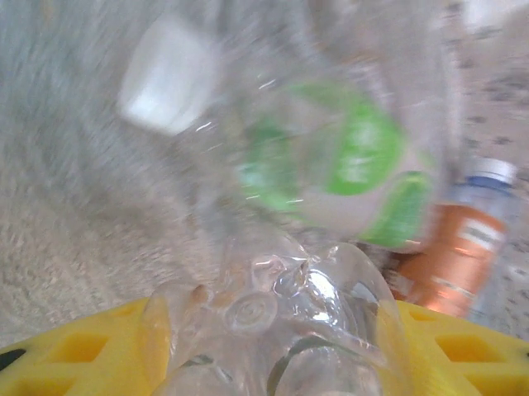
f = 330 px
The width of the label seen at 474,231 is 14 mm.
